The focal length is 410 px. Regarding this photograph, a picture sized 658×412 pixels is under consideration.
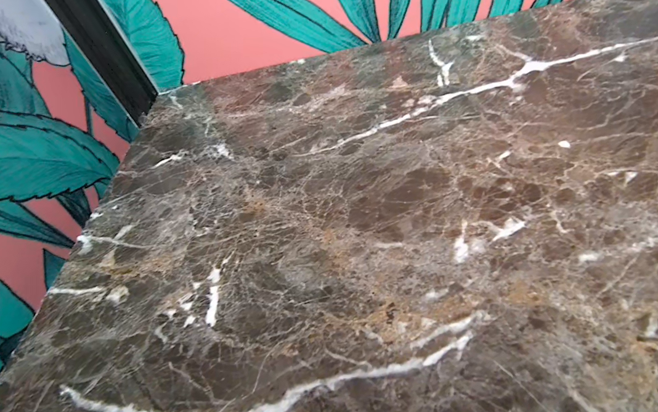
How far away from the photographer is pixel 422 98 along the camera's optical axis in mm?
319

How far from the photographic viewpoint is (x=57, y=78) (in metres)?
0.420

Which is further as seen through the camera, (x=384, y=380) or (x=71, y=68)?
(x=71, y=68)

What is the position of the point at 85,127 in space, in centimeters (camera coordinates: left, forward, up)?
(23.8, 43.9, 7.2)

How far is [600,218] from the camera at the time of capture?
206 millimetres

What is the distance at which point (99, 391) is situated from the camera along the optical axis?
0.237 metres

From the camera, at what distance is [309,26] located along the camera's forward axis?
1.418 feet

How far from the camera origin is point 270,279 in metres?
0.250

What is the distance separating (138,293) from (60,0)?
0.299 metres

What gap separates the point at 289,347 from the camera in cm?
21.7

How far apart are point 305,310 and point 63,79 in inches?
13.79

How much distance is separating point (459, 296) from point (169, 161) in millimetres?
266

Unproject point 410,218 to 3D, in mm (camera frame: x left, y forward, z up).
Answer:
(-50, 247, -7)

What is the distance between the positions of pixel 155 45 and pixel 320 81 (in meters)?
0.205

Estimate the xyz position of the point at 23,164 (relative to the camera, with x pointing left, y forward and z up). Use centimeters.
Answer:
(24.9, 37.1, 3.1)

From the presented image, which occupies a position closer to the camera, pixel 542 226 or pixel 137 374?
pixel 542 226

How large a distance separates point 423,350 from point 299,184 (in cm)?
14.6

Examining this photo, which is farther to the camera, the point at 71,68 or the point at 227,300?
the point at 71,68

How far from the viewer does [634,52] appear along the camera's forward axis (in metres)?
0.280

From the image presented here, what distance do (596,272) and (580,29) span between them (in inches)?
8.48

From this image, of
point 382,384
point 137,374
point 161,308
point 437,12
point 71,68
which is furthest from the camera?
point 71,68

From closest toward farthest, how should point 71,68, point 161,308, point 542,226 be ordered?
1. point 542,226
2. point 161,308
3. point 71,68

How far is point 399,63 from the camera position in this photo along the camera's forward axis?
359 mm
